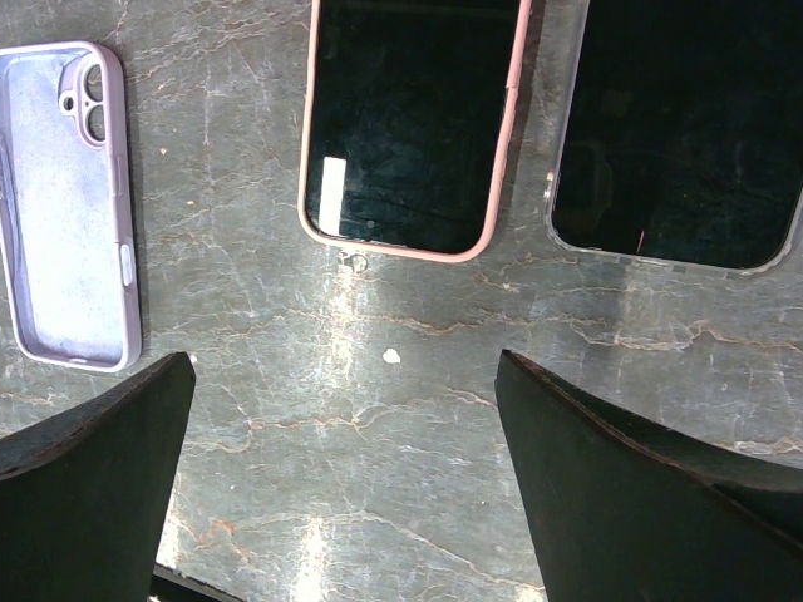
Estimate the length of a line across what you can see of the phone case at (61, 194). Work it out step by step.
Real size ≈ 15.7 cm
Opposite edges: (50, 44), (74, 367)
Apparent size = √((74 - 50)² + (367 - 44)²) = 324 px
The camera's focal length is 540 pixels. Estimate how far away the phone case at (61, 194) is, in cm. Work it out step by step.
Depth = focal length · real size / apparent size = 540 · 15.7 / 324 = 26.2 cm
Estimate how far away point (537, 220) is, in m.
0.196
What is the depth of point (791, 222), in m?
0.164
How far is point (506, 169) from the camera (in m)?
0.196
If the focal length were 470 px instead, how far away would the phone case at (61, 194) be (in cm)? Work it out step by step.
Depth = focal length · real size / apparent size = 470 · 15.7 / 324 = 22.8 cm
